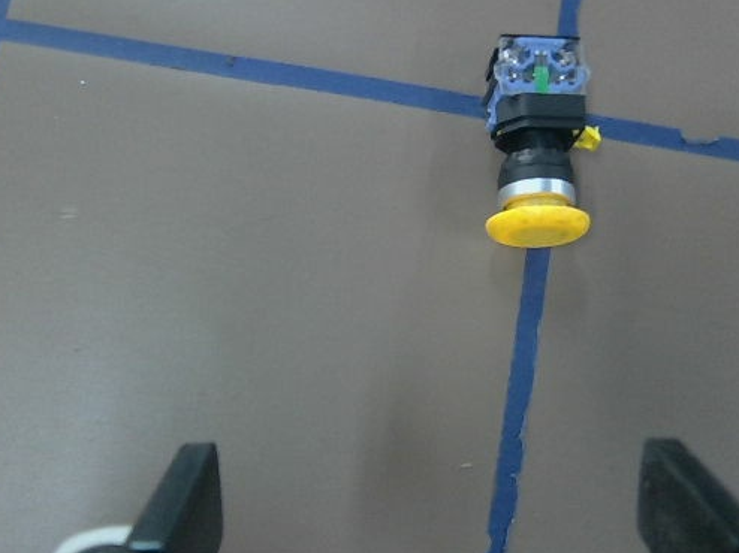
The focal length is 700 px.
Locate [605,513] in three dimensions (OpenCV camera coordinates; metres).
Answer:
(0.091, 0.092, 0.267)

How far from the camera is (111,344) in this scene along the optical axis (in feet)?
0.890

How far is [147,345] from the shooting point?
0.272 metres

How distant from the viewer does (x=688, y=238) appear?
29.0cm

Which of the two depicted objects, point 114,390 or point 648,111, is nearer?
point 114,390

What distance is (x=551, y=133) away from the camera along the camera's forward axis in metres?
0.268

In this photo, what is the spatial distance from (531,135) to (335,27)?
0.098 metres

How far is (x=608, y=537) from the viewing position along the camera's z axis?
26.6cm

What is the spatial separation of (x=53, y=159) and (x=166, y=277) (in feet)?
0.222

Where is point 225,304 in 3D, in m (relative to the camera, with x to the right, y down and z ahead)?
(-0.057, 0.011, 0.276)

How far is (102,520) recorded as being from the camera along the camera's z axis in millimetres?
259

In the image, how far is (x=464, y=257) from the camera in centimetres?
28.4

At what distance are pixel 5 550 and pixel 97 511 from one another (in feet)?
0.117

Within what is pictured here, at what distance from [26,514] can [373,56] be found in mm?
227

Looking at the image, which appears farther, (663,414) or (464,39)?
(464,39)

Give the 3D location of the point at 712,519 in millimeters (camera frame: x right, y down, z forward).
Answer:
(56, 39, 111)

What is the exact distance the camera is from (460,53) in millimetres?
301

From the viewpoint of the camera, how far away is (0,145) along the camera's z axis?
28.4 cm

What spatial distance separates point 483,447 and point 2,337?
0.191 metres

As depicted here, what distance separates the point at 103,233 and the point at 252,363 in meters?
0.079

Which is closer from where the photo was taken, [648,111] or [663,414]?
[663,414]
